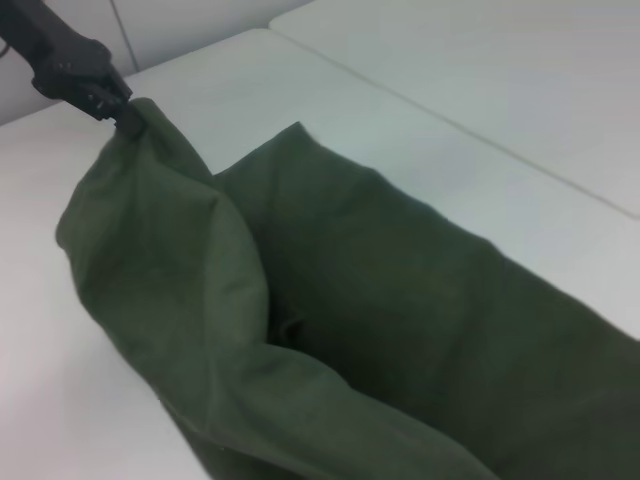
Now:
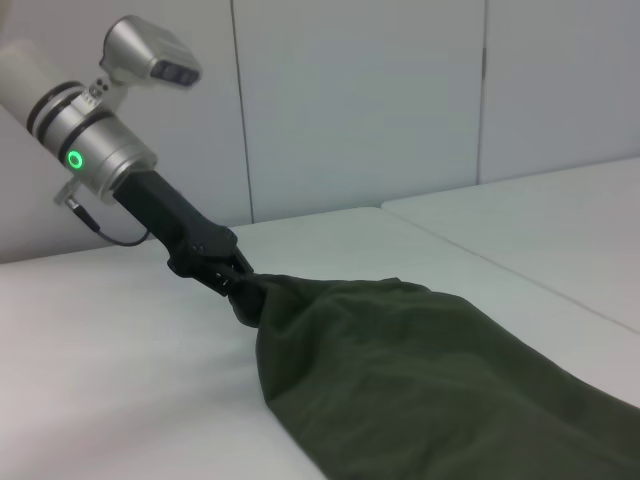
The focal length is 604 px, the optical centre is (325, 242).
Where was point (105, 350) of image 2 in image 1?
[16, 257]
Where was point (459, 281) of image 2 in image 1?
[345, 116]
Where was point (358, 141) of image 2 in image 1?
out of view
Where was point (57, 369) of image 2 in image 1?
out of view
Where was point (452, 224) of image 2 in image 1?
[339, 41]
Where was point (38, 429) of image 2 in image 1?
out of view
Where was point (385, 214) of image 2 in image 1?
[271, 38]
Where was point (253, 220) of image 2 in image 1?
[134, 69]
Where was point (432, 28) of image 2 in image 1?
out of view
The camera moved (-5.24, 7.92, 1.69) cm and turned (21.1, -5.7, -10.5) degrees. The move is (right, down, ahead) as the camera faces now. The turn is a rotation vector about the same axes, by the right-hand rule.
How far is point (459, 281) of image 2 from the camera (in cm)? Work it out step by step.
Match in image 1: (345, 116)
Lens distortion: small
Corrected for the turn = (345, 116) rotated by (-21.1, 5.7, 10.5) degrees = (408, 351)
Disparity in y = 351 - 281 = 70 px
Pixels from centre = 351 - 242 = 109 px
Depth = (focal length * move down - pixels from centre * move ahead) / disparity = (604 * 7.92 - 109 * 1.69) / 70 = (4783.68 - 184.21) / 70 = 4599.47 / 70 = 65.7 cm
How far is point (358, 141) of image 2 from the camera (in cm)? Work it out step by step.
Match in image 1: out of view, so can't triangulate
Estimated depth ~ 90.0 cm
